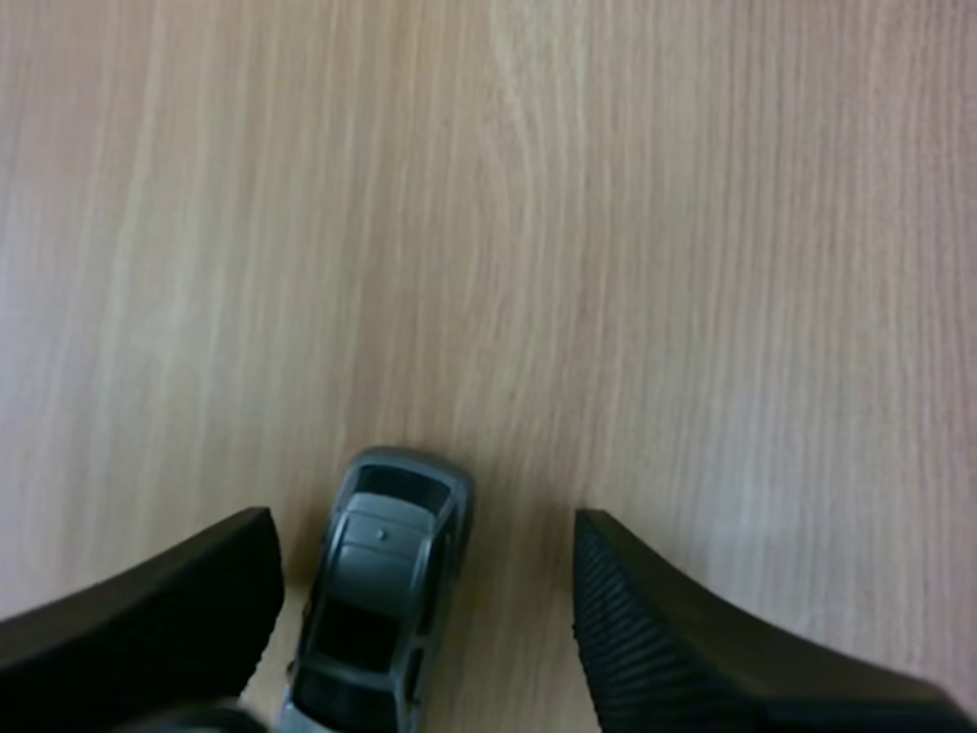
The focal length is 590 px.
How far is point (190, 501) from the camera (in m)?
0.124
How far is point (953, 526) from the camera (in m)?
0.119
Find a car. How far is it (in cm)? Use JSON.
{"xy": [376, 610], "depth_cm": 10.0}
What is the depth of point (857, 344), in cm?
12.2
